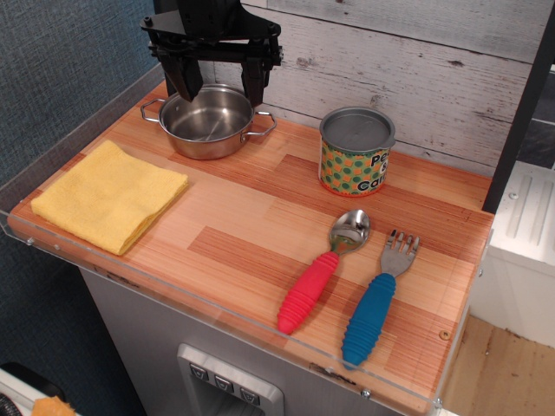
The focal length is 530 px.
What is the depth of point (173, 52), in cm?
38.7
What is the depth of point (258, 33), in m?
0.362
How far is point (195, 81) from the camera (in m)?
0.429
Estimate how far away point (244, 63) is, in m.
0.374
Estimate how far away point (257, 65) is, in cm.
37.3
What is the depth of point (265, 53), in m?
0.377
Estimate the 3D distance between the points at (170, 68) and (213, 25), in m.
0.058
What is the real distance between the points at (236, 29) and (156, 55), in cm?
7.2
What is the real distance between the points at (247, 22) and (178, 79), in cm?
7.2
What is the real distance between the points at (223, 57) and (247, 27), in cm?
3.2
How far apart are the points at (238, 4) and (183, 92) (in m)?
0.081
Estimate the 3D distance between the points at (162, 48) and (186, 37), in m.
0.026
